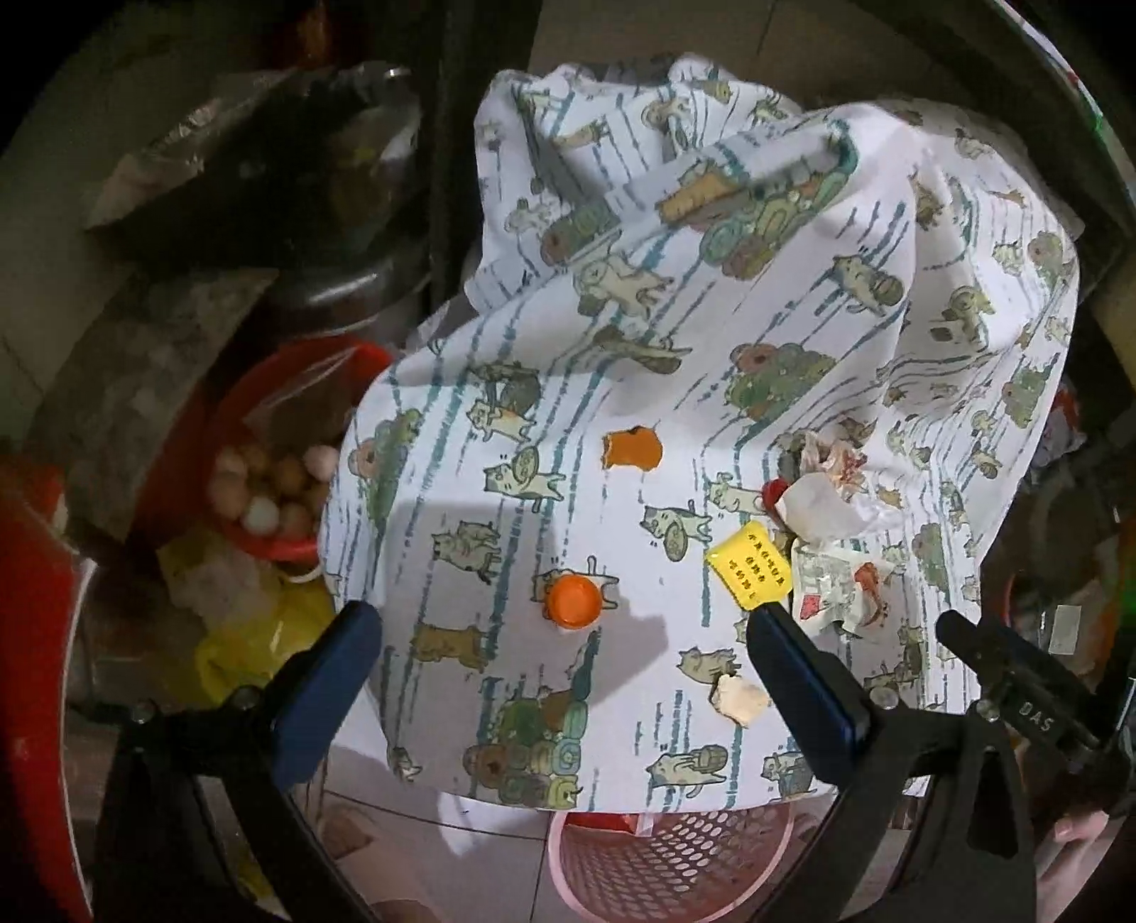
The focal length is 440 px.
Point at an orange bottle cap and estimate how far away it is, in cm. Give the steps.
Location: (576, 601)
Edges: (544, 602), (602, 602)
Span in the image = 602 - 544 = 58 px
Real span: about 3.2 cm
Distance from the camera = focal length * real span / span in the image = 440 * 3.2 / 58 = 24.3 cm
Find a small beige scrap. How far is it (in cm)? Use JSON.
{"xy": [739, 700], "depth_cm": 23.2}
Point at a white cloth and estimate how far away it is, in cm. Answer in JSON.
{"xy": [711, 370], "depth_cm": 24.8}
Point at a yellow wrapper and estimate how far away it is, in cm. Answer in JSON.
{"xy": [751, 565], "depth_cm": 27.3}
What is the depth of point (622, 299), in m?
0.177
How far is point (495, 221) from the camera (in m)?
0.328
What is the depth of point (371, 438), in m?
0.264
